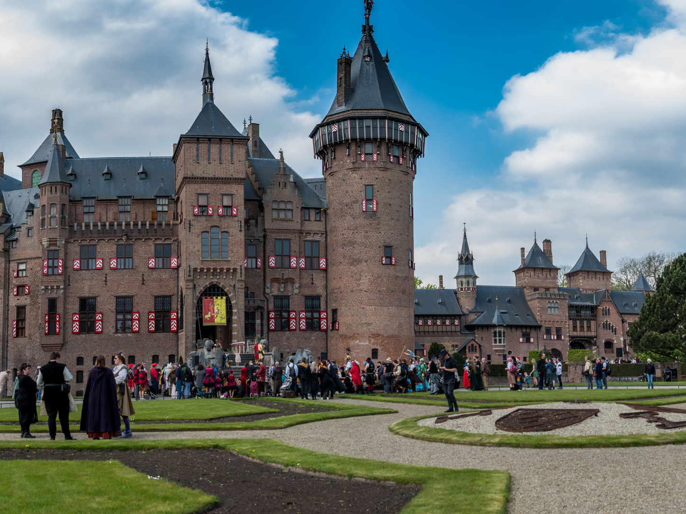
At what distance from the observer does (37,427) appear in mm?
18874

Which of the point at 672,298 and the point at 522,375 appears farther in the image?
the point at 672,298

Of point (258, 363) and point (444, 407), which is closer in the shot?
point (444, 407)

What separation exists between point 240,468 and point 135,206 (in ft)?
142

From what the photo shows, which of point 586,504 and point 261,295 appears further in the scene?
point 261,295

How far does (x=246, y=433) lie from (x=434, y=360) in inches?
595

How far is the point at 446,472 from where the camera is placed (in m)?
10.8

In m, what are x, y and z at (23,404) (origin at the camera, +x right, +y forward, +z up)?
(-6.93, 16.24, -3.20)

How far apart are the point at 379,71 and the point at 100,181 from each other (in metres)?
21.4

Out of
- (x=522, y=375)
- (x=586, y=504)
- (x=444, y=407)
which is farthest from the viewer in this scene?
(x=522, y=375)

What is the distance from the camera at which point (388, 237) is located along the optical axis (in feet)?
170

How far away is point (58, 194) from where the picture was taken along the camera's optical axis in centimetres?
5059

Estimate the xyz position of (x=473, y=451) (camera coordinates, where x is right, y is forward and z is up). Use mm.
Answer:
(2306, 13285, -3433)

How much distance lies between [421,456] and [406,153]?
41.6 m

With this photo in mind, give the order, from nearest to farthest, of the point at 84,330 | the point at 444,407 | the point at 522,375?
the point at 444,407
the point at 522,375
the point at 84,330

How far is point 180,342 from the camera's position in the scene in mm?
49600

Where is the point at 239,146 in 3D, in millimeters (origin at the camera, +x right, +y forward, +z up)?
(-6760, 49195, 7228)

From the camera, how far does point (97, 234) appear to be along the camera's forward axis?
2004 inches

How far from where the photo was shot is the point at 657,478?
10.2m

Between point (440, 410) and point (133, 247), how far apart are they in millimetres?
33900

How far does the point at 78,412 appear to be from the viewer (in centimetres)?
2418

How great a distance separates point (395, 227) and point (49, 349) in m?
24.7

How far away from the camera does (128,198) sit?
5263 centimetres
